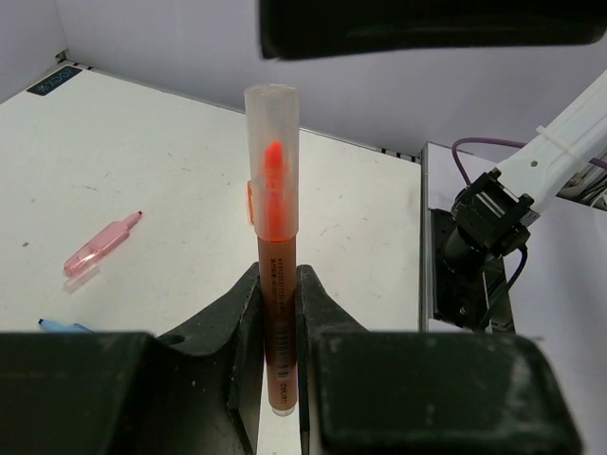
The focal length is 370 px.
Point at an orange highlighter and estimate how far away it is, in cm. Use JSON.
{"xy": [272, 104], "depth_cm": 8.3}
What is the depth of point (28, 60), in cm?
66.8
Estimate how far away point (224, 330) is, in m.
0.082
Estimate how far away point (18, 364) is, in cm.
3.3
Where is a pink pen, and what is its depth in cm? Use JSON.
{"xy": [117, 231], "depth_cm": 45.9}
